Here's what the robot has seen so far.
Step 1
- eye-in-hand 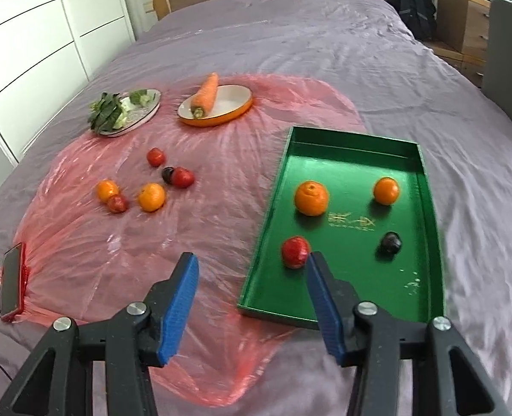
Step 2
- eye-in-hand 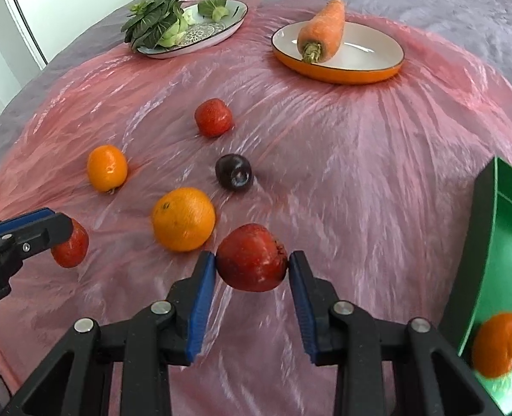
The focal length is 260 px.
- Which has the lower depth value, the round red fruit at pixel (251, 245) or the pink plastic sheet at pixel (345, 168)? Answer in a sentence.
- Between the pink plastic sheet at pixel (345, 168) and the round red fruit at pixel (251, 245), the nearer to the camera turns out to be the round red fruit.
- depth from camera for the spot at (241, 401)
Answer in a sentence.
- Looking through the camera, the spot at (241, 401) is about 121 millimetres away.
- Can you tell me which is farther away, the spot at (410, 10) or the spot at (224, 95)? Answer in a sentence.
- When the spot at (410, 10) and the spot at (224, 95) are compared by camera distance, the farther is the spot at (410, 10).
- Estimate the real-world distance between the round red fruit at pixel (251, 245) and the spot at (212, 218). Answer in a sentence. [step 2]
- The round red fruit at pixel (251, 245) and the spot at (212, 218) are 67 millimetres apart.
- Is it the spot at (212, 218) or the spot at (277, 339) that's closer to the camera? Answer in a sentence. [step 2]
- Out of the spot at (212, 218) and the spot at (277, 339), closest to the camera is the spot at (277, 339).
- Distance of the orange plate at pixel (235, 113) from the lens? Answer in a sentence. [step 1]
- Measured from the camera, the orange plate at pixel (235, 113) is 508 millimetres away.
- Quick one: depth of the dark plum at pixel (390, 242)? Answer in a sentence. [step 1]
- Along the camera's viewing axis, the dark plum at pixel (390, 242) is 280 millimetres out.
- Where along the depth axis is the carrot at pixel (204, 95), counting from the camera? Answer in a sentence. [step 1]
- The image puts the carrot at pixel (204, 95) at a depth of 521 millimetres.
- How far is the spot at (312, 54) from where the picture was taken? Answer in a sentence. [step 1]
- The image puts the spot at (312, 54) at a depth of 721 millimetres.
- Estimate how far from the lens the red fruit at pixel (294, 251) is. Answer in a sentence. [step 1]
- Along the camera's viewing axis, the red fruit at pixel (294, 251) is 282 millimetres out.
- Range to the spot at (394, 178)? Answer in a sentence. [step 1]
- Looking through the camera, the spot at (394, 178) is about 367 millimetres away.
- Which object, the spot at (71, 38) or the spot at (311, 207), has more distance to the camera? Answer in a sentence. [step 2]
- Measured from the camera, the farther of the spot at (71, 38) and the spot at (311, 207) is the spot at (71, 38).
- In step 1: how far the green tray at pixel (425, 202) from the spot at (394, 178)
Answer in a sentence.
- distance from the green tray at pixel (425, 202) to the spot at (394, 178) is roughly 69 millimetres
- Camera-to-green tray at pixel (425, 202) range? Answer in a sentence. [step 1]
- As far as I can tell, the green tray at pixel (425, 202) is 316 millimetres from the camera.
